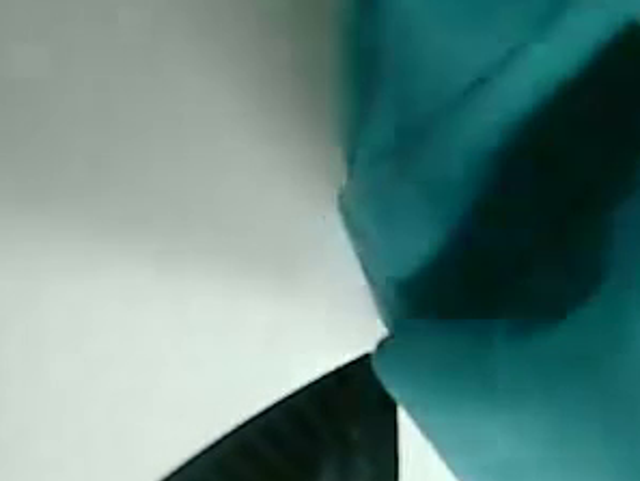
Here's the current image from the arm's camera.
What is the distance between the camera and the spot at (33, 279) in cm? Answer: Roughly 15.1 cm.
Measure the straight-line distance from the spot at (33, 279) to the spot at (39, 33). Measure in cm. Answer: Roughly 3.9 cm in a straight line.
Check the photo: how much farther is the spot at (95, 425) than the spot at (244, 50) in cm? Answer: My estimate is 3.6 cm.
